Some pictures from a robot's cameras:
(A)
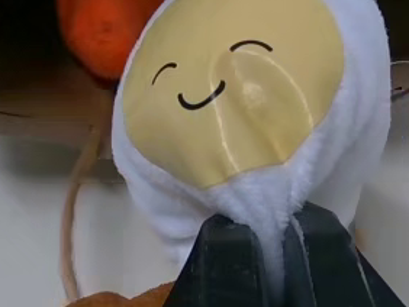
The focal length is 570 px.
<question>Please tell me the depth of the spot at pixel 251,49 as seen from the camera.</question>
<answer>0.101 m</answer>
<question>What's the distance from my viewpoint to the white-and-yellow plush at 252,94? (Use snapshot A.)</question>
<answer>0.095 m</answer>
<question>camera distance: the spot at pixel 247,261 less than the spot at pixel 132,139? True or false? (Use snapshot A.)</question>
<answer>true</answer>
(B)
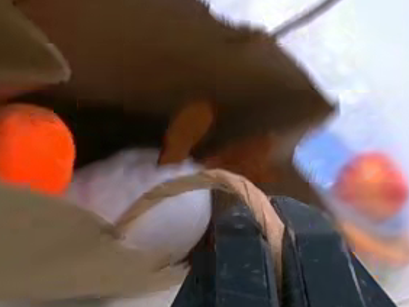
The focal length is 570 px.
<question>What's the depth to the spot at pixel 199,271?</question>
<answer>0.073 m</answer>
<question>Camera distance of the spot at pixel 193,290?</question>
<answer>0.071 m</answer>
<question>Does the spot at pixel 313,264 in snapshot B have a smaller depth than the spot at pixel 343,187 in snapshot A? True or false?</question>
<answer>true</answer>
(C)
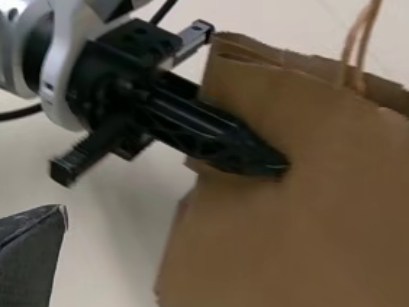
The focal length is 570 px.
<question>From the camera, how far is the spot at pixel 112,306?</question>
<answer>0.345 m</answer>
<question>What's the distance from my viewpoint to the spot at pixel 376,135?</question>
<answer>0.236 m</answer>
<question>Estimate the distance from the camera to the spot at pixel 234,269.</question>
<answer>0.296 m</answer>
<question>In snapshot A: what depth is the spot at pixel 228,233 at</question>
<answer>0.080 m</answer>
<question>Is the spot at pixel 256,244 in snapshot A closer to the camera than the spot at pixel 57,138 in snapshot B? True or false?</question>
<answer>true</answer>
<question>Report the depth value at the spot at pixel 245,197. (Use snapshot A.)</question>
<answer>0.086 m</answer>
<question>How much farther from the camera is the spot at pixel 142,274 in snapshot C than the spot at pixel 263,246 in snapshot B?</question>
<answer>0.286 m</answer>
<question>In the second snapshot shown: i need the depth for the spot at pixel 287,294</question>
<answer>0.070 m</answer>
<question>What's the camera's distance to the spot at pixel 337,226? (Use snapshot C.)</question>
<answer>0.260 m</answer>
